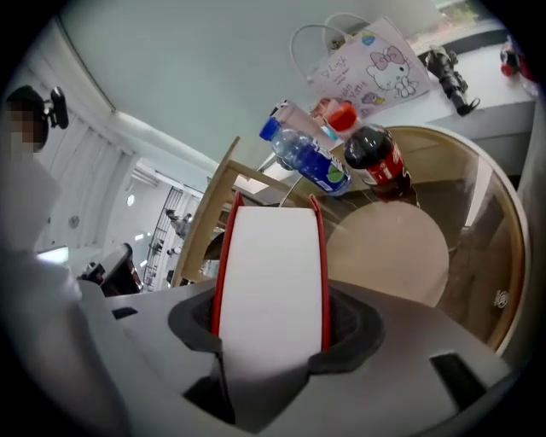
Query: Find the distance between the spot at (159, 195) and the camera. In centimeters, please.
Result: approx. 535.7 centimeters
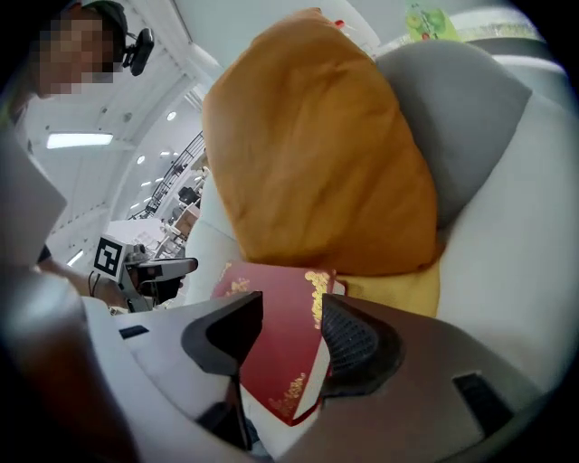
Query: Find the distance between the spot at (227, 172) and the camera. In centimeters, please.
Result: approx. 23.5 centimeters
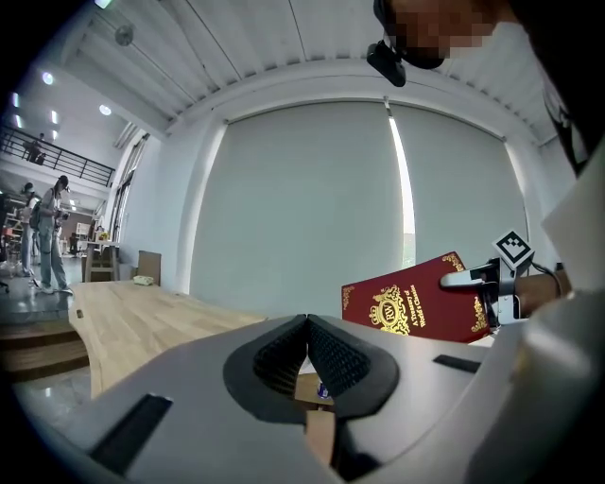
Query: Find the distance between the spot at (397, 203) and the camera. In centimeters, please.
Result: approx. 87.0 centimeters
